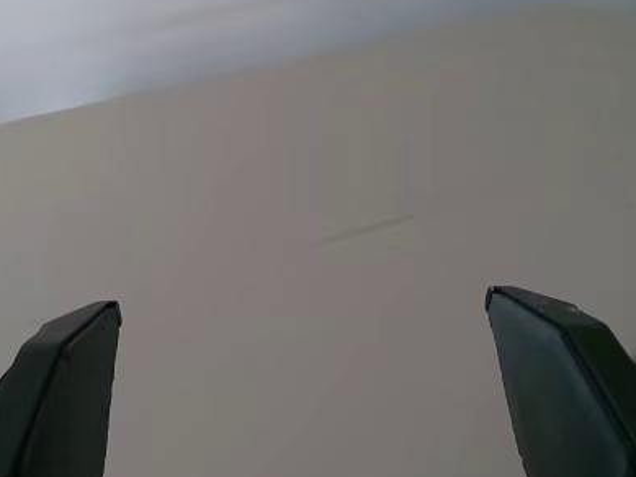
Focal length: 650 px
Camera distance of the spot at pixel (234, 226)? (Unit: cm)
52.4cm from the camera.
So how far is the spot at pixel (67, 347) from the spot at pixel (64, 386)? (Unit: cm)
About 0.7cm, straight-line.
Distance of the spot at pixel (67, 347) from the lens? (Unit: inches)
It's about 3.8in away.
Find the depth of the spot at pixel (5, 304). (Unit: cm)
Maybe 43.5cm.
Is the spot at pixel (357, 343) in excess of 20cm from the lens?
Yes
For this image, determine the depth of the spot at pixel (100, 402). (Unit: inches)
About 4.2in from the camera.
